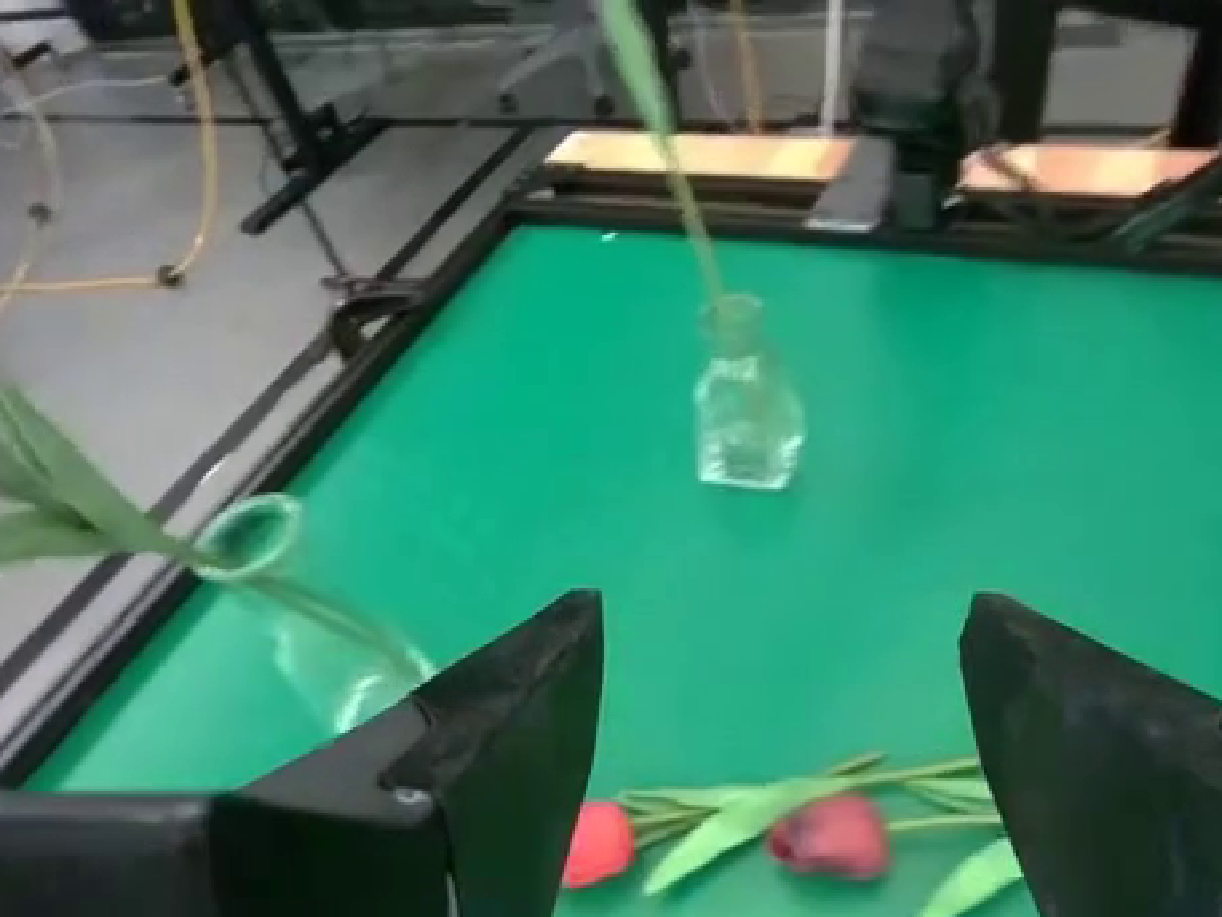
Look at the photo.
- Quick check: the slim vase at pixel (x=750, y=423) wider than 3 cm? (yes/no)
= yes
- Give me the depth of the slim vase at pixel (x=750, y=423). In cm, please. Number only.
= 49.6
